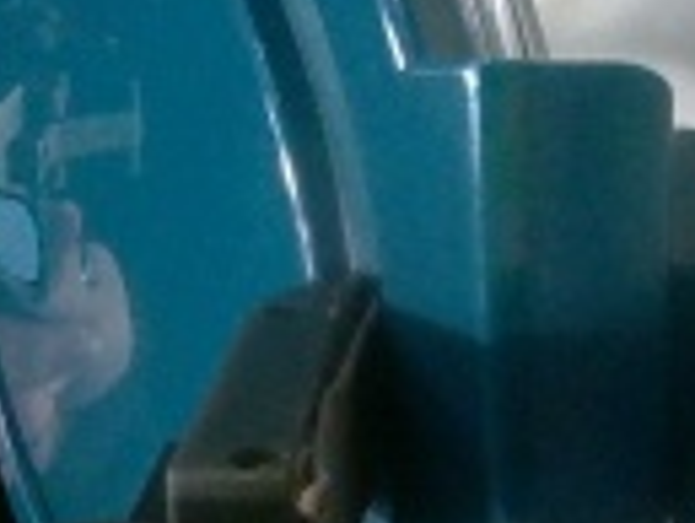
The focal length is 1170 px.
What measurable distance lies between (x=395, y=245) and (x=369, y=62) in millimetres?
15

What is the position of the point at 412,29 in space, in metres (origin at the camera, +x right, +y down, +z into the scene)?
(0.005, -0.017, 0.090)

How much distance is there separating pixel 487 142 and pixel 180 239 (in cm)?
6.8

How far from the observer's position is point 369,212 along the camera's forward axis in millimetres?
96

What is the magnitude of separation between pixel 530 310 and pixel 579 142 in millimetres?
12

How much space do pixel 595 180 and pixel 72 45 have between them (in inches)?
4.06

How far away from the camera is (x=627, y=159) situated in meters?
0.084

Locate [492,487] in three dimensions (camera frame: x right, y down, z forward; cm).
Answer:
(1.1, 1.7, 8.4)

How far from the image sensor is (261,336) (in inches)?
3.43

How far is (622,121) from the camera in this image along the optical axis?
0.272 ft

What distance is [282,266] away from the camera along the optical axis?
0.372ft

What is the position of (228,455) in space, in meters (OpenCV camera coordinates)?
(-0.007, 0.011, 0.069)

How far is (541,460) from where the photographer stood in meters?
0.084

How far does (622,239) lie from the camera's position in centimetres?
8.4

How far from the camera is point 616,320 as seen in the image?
0.084 m

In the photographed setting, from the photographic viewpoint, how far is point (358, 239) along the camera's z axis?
0.100 m
